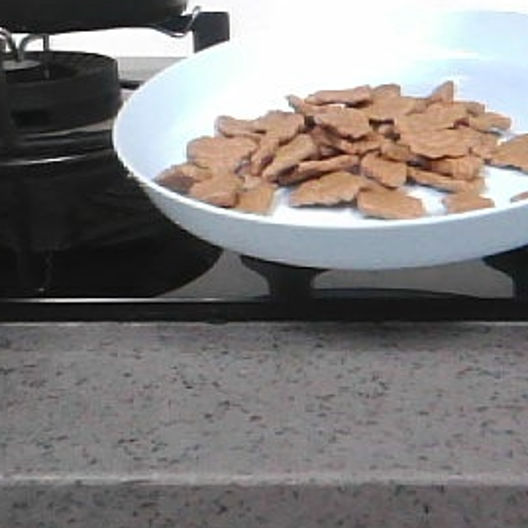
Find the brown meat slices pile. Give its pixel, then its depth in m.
(405, 152), 0.302 m
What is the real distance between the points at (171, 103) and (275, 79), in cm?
5.1
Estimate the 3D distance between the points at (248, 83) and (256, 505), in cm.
20.6
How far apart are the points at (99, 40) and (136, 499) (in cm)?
63.9
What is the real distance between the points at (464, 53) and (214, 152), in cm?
13.1
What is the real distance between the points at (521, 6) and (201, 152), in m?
0.52
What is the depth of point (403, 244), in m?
0.25
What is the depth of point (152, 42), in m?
0.79
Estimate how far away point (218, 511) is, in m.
0.24
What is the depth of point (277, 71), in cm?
39.4
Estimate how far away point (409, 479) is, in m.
0.23
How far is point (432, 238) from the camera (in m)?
0.25
